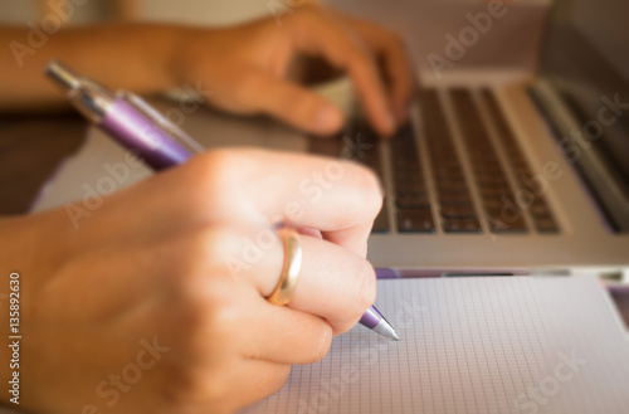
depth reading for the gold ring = 25.7 centimetres
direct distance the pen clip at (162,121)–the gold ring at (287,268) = 8.6 centimetres
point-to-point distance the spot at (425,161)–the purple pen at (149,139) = 17.2 centimetres
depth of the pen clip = 31.6 centimetres
